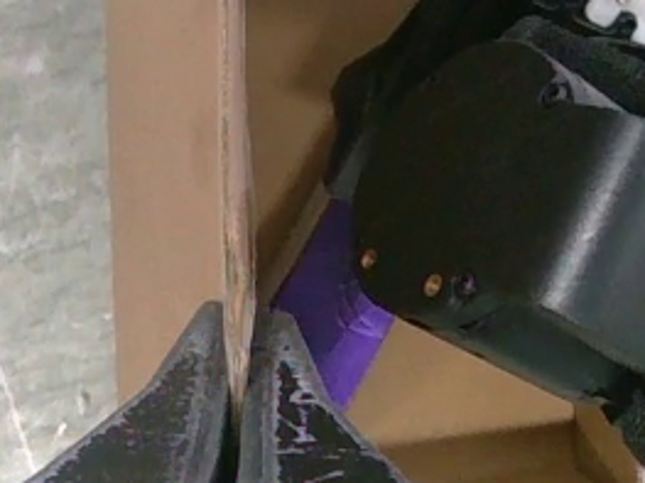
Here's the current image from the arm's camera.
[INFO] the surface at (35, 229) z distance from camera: 39.5 centimetres
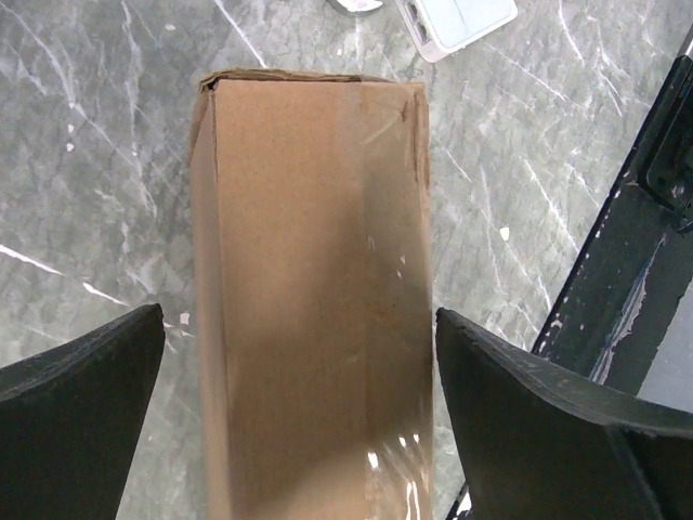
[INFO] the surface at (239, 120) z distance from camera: 11.8 centimetres
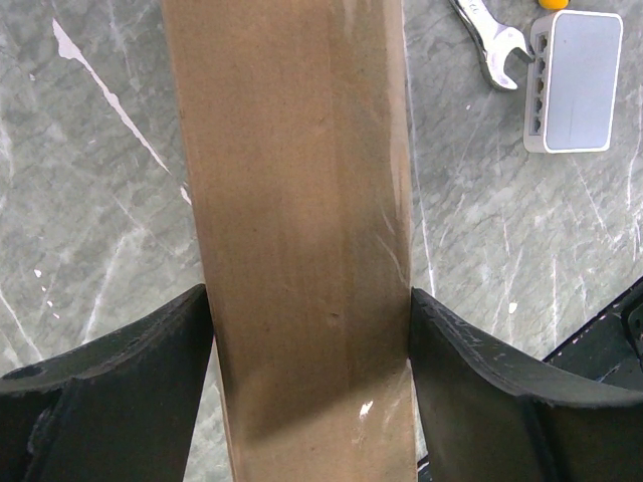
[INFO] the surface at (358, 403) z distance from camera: 13.3 centimetres
